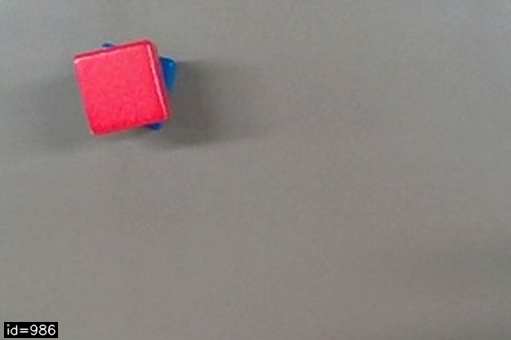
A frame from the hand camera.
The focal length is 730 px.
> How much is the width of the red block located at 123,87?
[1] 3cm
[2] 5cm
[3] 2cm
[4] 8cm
2
